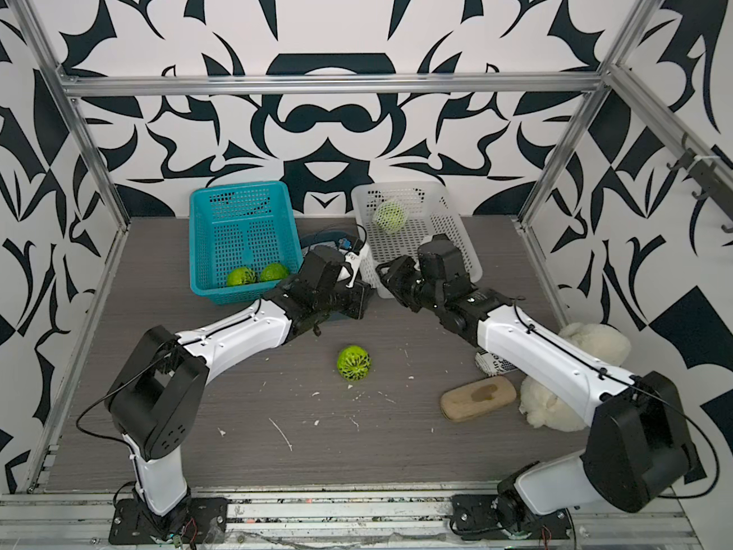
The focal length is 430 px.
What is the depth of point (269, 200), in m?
1.200
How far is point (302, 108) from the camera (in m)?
1.013
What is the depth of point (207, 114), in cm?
101.3
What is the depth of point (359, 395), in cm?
90.5
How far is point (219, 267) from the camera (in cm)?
110.9
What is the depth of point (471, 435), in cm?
85.0
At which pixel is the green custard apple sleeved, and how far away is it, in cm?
(390, 217), 113.1 cm
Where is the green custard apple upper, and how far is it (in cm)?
(353, 364), 88.0 cm
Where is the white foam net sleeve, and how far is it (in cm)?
(390, 216), 112.8 cm
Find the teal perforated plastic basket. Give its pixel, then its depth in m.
(233, 226), 1.201 m
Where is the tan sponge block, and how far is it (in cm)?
(458, 402), 86.1 cm
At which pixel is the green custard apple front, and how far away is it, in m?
(239, 276), 1.012 m
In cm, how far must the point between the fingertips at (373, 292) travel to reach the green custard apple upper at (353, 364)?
15.4
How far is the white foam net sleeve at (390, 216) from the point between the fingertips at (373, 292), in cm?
32.9
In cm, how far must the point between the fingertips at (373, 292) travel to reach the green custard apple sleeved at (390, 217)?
33.0
